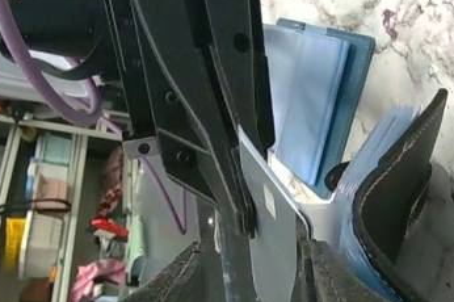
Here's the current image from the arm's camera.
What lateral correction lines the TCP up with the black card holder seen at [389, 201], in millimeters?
right: 42
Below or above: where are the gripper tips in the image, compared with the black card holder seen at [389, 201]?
below
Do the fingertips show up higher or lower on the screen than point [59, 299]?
higher
